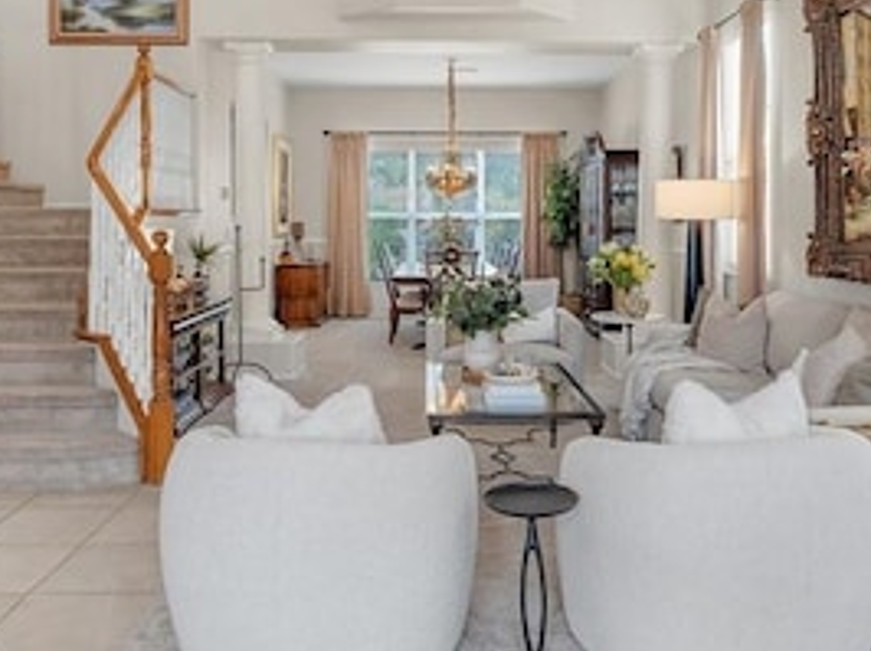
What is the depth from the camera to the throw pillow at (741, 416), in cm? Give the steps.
Edge pixels: (665, 414), (806, 404)
Actual size across the line of sight ≈ 37.8 cm
Size in pixels = sqrt((806 - 665)^2 + (414 - 404)^2) = 141 px
Focal length ≈ 920 px
Depth = focal length * actual size / size in pixels = 920 * 37.8 / 141 = 246.6 cm
